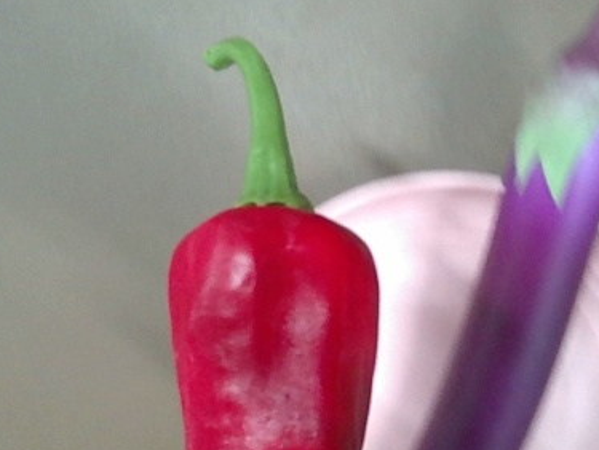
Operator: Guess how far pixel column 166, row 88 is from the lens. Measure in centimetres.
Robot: About 29.5 centimetres
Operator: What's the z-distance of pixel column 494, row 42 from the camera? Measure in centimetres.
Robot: About 26.3 centimetres
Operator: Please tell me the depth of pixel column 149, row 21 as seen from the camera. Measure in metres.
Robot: About 0.295 metres
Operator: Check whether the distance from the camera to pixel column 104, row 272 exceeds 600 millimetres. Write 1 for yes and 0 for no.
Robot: 0
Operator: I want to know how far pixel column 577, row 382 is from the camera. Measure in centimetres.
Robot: About 25.2 centimetres
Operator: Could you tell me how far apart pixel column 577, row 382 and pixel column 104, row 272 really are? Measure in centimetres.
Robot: About 22.4 centimetres
